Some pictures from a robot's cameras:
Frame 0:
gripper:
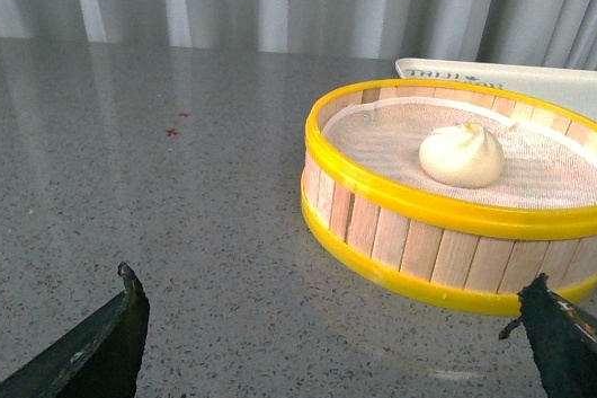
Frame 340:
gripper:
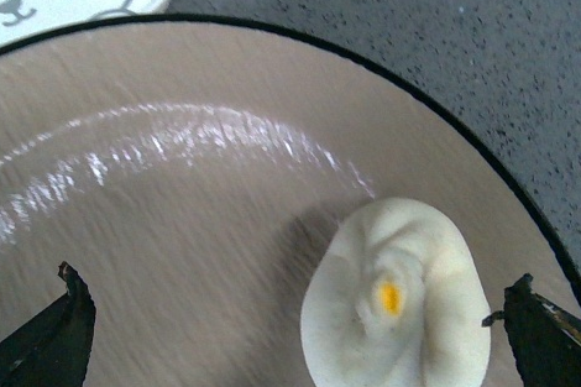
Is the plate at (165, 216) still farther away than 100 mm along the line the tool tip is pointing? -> no
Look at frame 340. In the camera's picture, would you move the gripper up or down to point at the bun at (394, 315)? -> down
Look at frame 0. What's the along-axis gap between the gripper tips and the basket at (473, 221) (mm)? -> 107 mm
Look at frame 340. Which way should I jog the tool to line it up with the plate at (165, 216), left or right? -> left
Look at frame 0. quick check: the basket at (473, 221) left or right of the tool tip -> right
